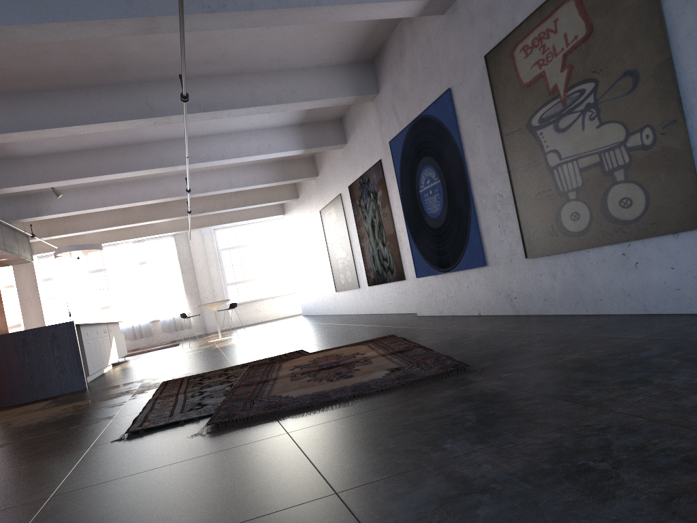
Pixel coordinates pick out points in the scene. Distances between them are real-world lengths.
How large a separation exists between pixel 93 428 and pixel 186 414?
94 centimetres

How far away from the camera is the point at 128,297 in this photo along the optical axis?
21.3 metres

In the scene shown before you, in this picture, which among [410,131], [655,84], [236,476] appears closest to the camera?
[236,476]

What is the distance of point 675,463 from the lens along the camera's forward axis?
1.69 meters

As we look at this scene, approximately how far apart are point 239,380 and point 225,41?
4412 mm

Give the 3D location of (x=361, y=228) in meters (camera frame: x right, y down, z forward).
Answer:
(-0.27, -0.94, 12.22)

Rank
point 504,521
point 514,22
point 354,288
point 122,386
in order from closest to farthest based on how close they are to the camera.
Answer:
point 504,521 → point 514,22 → point 122,386 → point 354,288

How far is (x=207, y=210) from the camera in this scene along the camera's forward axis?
16842 mm

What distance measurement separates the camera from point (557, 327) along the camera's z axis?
4.95 metres

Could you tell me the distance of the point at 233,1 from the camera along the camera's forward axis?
5.78 metres

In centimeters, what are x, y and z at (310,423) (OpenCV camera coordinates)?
(-34, 79, 319)

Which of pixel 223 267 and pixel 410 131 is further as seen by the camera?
pixel 223 267

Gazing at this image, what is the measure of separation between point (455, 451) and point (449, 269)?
19.2 ft

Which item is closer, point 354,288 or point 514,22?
point 514,22

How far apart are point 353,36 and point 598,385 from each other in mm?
6689

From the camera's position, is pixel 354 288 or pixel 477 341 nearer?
pixel 477 341

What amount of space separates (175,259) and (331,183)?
405 inches

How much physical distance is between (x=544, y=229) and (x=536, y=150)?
74 cm

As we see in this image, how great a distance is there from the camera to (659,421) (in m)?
2.08

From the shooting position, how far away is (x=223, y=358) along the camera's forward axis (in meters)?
8.78

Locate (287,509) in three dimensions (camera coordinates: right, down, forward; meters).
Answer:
(-0.28, 0.76, 1.96)

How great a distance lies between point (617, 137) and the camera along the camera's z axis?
181 inches

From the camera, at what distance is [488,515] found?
1.60 metres
